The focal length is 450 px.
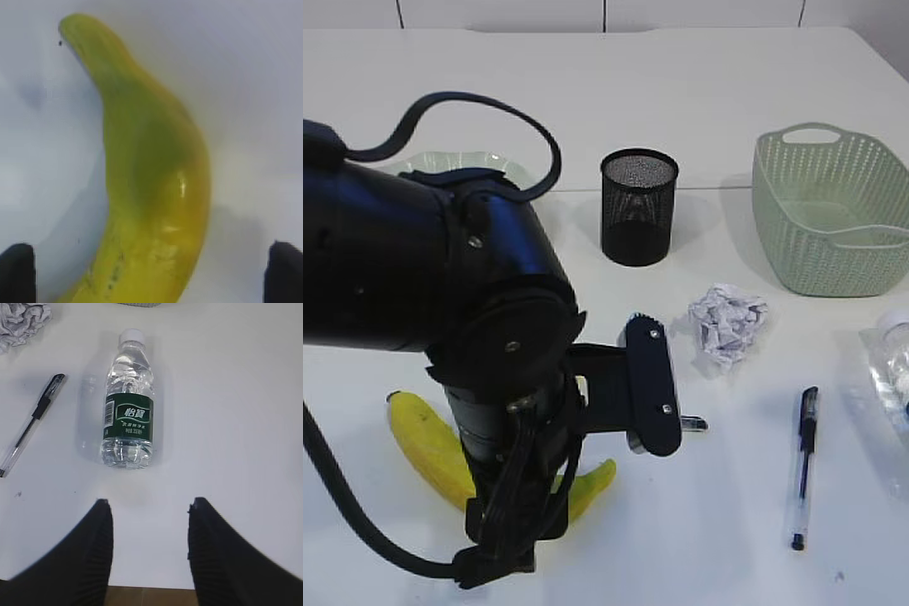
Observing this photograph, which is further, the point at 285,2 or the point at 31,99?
the point at 31,99

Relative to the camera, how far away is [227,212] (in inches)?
6.80

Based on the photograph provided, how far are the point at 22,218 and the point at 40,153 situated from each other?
3.2 cm

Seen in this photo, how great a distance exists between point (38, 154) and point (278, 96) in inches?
3.72

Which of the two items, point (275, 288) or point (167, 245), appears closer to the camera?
point (275, 288)

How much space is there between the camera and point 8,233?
198 millimetres

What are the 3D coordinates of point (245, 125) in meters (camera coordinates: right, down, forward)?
(0.033, -0.009, 0.161)

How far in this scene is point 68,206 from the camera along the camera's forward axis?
18.7cm

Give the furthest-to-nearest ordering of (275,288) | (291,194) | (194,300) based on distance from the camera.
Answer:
(194,300), (291,194), (275,288)

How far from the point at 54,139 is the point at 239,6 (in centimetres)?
8.5

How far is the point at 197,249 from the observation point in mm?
146

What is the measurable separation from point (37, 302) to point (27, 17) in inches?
4.96

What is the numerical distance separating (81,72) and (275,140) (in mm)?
74

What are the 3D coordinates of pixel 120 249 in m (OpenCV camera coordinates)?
(-0.010, 0.031, 0.145)

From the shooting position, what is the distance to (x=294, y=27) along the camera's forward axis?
0.147 m

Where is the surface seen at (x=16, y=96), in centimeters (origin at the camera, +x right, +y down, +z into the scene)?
(-5.2, -2.1, 17.5)

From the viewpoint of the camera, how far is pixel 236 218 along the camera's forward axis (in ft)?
0.567

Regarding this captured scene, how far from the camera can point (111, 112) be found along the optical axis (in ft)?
0.477

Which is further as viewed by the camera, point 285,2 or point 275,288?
point 285,2

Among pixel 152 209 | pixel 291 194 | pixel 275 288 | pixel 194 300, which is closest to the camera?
pixel 275 288

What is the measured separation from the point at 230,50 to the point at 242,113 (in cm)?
2.2

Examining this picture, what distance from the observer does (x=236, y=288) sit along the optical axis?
0.182 meters

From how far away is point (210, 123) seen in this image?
0.163 m
